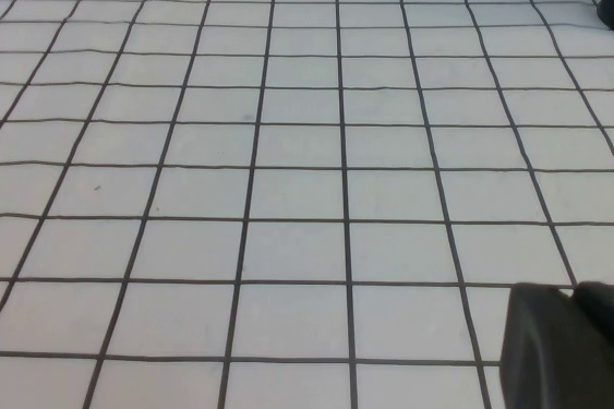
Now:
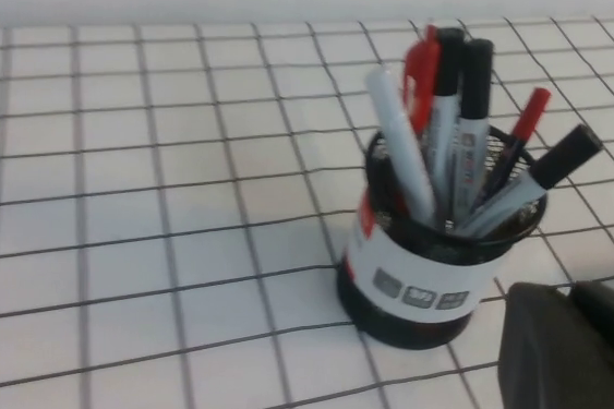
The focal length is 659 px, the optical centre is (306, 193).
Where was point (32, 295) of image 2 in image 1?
[364, 1]
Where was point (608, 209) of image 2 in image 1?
out of view
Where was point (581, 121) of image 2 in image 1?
out of view
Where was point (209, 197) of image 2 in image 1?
out of view
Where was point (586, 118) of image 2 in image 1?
out of view
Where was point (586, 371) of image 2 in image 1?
on the gripper
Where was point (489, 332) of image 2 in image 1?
out of view
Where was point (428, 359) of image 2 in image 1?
out of view
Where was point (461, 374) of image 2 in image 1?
out of view
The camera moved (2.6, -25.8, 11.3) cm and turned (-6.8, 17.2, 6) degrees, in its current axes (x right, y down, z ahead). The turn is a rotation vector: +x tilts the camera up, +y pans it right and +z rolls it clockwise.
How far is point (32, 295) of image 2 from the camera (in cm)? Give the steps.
Same point in image 1: (364, 1)
Lens distortion: small
With the camera's turn undone = (364, 1) rotated by (6.8, -17.2, -6) degrees = (136, -88)
Shift in y = -88 - 295 = -383 px
Pixels from centre = -88 - 193 = -281 px
Depth = (focal length * move down - pixels from centre * move ahead) / shift = (659 * (-25.8) - (-281) * 11.3) / (-383) = (-17002.2 - (-3175.3)) / (-383) = -13826.9 / (-383) = 36.1 cm
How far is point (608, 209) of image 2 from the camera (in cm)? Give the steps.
Same point in image 1: out of view, so can't triangulate
Depth: about 46.6 cm
